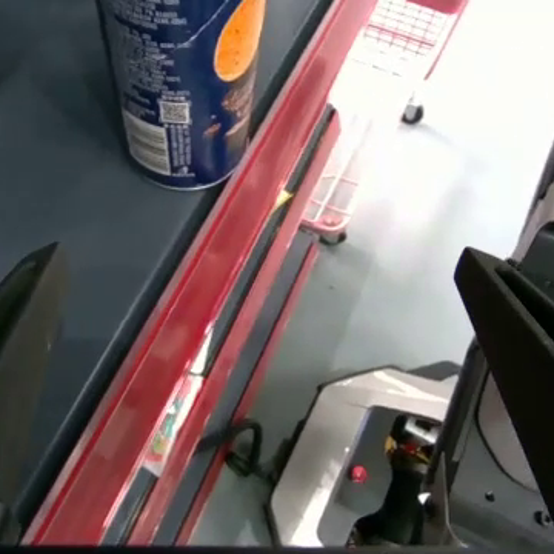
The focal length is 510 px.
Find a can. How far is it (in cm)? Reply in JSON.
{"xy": [182, 40], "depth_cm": 18.1}
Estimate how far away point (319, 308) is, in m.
1.289
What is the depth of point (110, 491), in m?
0.212
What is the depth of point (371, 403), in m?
0.974
